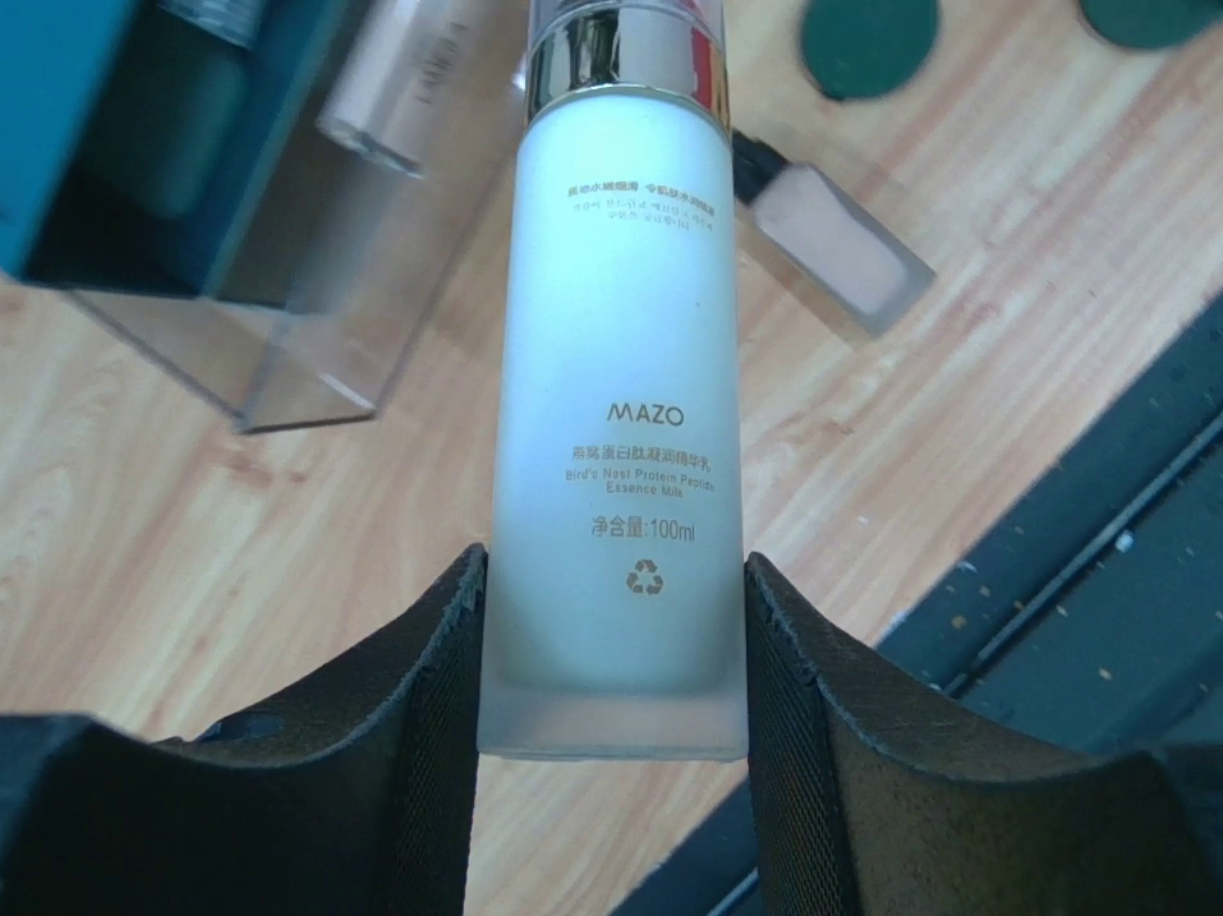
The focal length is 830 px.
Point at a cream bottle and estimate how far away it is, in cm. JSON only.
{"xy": [614, 380], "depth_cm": 13.2}
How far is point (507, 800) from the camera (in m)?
0.404
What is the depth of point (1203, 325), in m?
0.305
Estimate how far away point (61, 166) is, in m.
0.245
